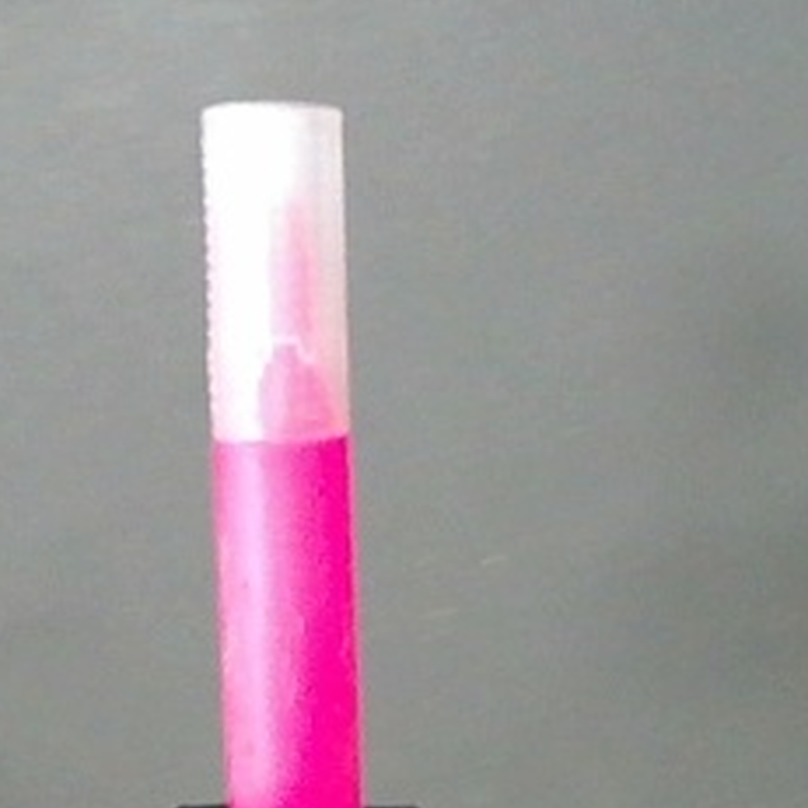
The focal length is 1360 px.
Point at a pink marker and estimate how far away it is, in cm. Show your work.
Pixel: (271, 155)
Edges: (223, 683), (356, 678)
Span in pixels = √((356 − 223)² + (683 − 678)²) = 133 px
Real span ≈ 1.4 cm
Depth = focal length × real span ÷ span in pixels = 1360 × 1.4 ÷ 133 = 14.3 cm
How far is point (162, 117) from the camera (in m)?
0.442
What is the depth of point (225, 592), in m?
0.145
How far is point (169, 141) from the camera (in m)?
0.444
